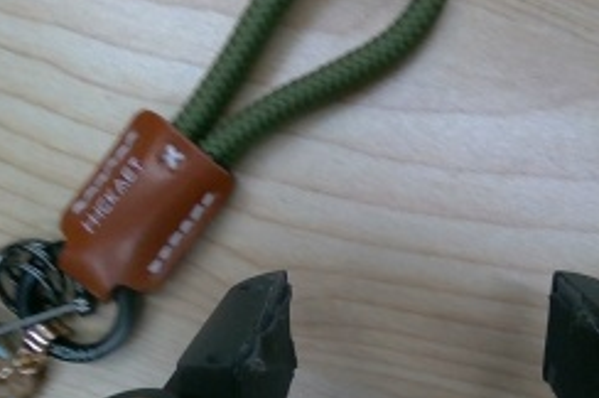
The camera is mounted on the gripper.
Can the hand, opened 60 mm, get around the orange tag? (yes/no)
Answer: Yes
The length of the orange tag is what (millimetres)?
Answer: 38 mm
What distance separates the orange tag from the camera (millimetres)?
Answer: 109 mm
